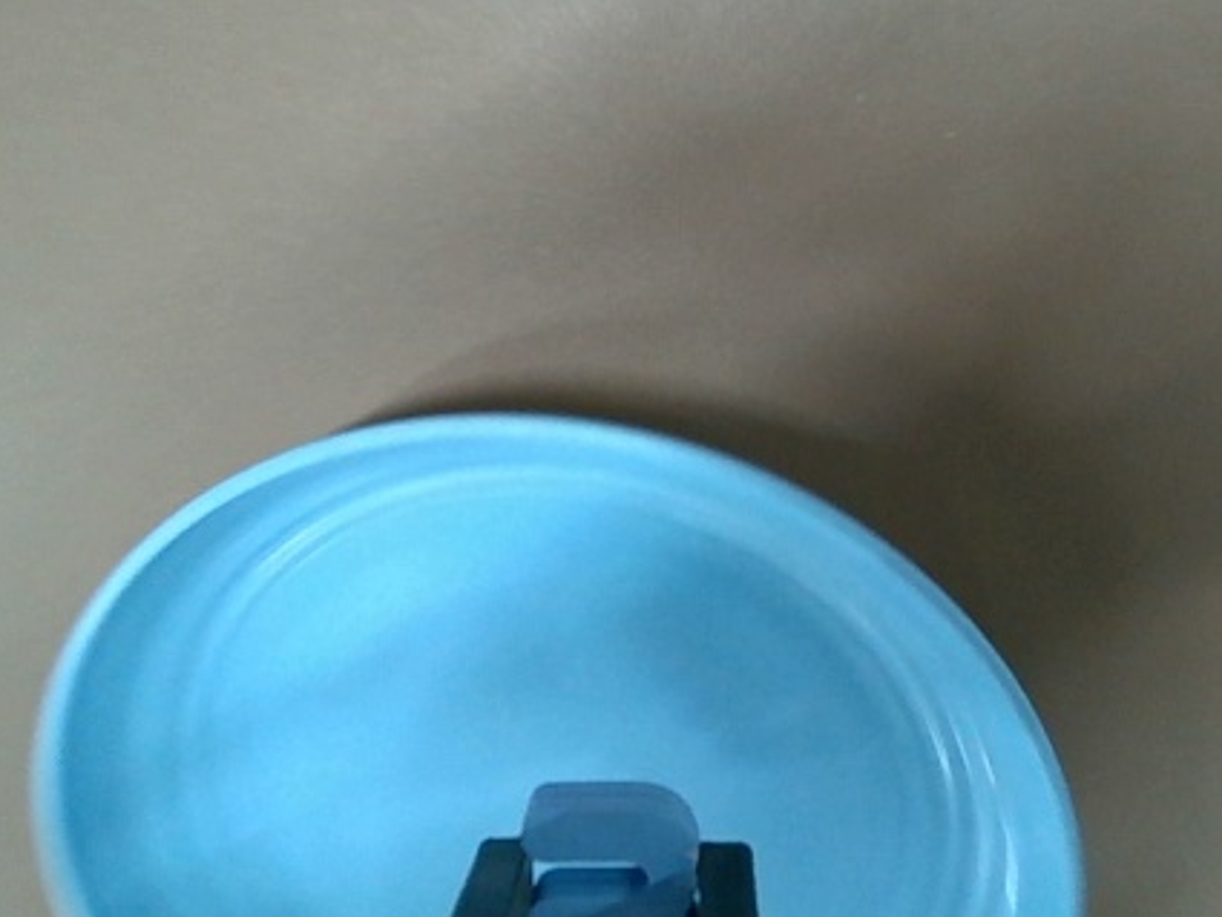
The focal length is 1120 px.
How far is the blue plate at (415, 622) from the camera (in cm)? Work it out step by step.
True size ≈ 18.0 cm
Edges: (41, 723), (1033, 718)
Apparent size = sqrt((1033 - 41)^2 + (723 - 718)^2) = 992 px
Depth = focal length * true size / apparent size = 1120 * 18.0 / 992 = 20.3 cm
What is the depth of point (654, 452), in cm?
17.9
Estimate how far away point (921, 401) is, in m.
0.190
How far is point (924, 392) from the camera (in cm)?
18.9
